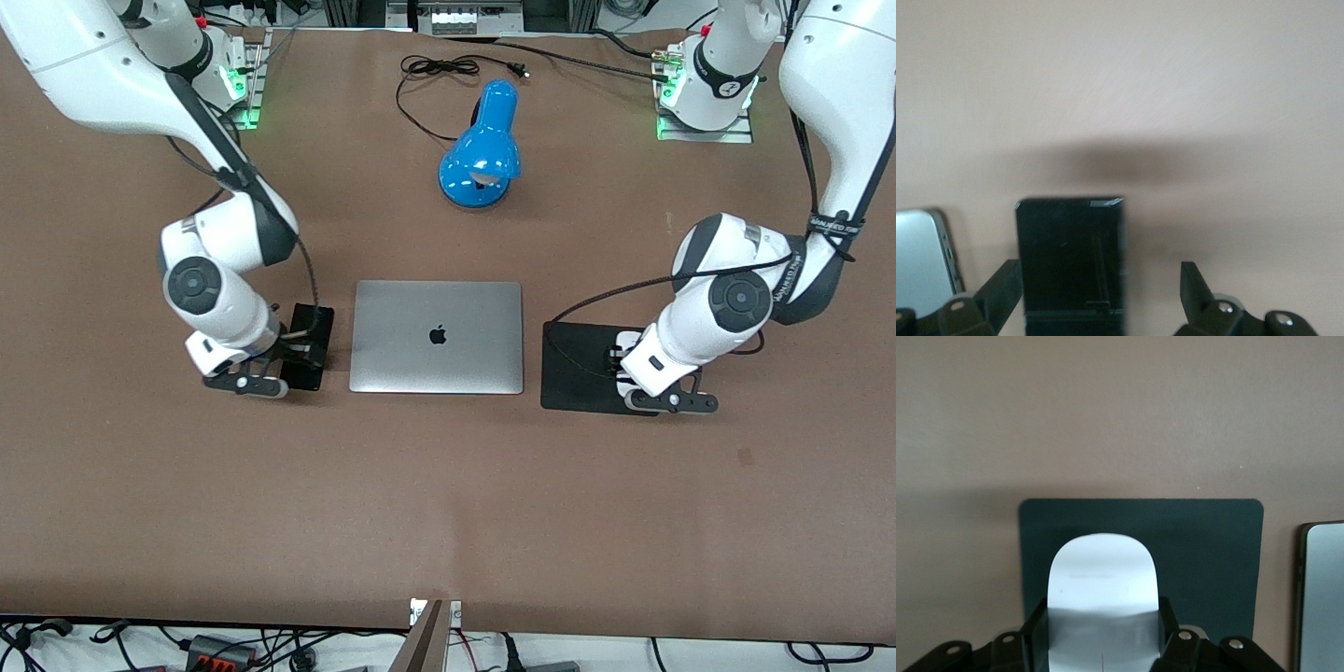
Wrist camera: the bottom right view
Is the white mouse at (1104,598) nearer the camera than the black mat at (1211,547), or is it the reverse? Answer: the white mouse
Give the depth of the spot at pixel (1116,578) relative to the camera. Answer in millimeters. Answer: 148 millimeters
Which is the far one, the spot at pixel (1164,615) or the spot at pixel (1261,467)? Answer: the spot at pixel (1261,467)
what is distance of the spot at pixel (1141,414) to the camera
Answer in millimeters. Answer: 214 millimeters
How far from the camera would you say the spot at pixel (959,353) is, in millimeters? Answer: 199 millimeters
